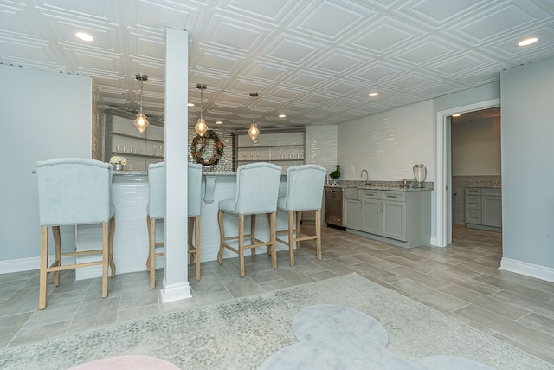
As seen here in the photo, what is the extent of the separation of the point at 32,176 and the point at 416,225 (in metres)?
5.24

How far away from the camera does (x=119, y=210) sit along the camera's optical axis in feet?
9.27

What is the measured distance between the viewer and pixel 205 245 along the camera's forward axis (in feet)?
11.0

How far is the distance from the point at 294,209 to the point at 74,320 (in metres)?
2.20

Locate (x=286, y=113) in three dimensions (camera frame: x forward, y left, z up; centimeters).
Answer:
(534, -20, 145)

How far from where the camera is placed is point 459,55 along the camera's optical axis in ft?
9.16

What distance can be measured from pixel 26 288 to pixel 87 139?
182cm

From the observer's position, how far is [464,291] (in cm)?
240

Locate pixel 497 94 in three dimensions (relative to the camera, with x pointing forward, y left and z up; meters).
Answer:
(3.48, -2.90, 1.20)

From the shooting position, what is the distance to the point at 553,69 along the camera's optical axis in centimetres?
276

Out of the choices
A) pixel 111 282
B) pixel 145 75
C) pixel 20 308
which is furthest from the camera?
pixel 145 75

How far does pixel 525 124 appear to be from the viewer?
9.67 feet

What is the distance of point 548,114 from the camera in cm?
278

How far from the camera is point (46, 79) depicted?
10.6 ft

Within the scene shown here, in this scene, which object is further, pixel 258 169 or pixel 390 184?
pixel 390 184

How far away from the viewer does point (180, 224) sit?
2.25 meters

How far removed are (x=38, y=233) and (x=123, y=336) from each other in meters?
2.44

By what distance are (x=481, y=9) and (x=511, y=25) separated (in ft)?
1.49

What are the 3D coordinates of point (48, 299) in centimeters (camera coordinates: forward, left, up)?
(224, 194, -97)

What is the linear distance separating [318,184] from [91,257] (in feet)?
8.55

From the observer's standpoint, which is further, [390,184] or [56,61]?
[390,184]

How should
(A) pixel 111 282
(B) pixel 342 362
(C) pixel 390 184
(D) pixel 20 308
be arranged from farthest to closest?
(C) pixel 390 184 > (A) pixel 111 282 > (D) pixel 20 308 > (B) pixel 342 362

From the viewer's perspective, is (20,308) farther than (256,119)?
No
